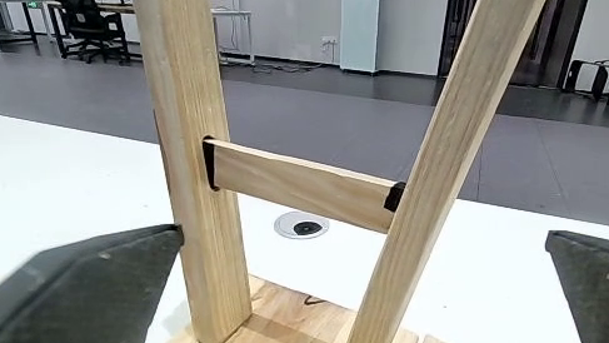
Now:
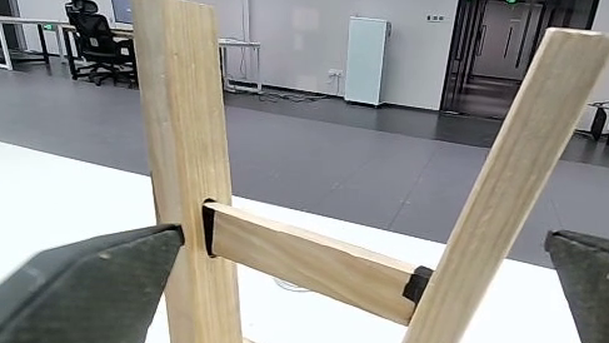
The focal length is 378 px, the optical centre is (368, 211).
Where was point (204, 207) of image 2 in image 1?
[204, 143]
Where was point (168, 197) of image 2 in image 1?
[170, 132]
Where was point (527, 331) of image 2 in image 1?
[512, 266]
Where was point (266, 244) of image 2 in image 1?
[263, 172]
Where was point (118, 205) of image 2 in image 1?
[121, 169]
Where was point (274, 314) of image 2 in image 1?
[276, 258]
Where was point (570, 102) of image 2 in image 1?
[519, 8]
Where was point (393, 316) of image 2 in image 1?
[376, 227]
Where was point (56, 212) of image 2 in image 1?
[63, 176]
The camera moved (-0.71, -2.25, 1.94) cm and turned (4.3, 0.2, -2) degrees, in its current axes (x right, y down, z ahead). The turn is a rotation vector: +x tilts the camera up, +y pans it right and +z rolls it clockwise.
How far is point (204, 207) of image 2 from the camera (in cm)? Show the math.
Match in image 1: (204, 143)
Lens distortion: small
Without the rotation = (204, 143) rotated by (-4.3, -0.2, 2) degrees = (206, 166)
Parallax in y = 166 − 207 = -41 px
Pixels from centre = 166 − 211 = -45 px
Depth = (focal length × move down − pixels from centre × move ahead) ÷ parallax = (378 × (-2.25) − (-45) × 1.94) ÷ (-41) = (-850.5 − (-87.3)) ÷ (-41) = -763.2 ÷ (-41) = 18.6 cm
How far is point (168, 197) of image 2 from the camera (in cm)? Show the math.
Match in image 1: (170, 132)
Lens distortion: small
Without the rotation = (170, 132) rotated by (-4.3, -0.2, 2) degrees = (173, 154)
Parallax in y = 154 − 197 = -43 px
Pixels from centre = 154 − 211 = -57 px
Depth = (focal length × move down − pixels from centre × move ahead) ÷ parallax = (378 × (-2.25) − (-57) × 1.94) ÷ (-43) = (-850.5 − (-110.58)) ÷ (-43) = -739.92 ÷ (-43) = 17.2 cm
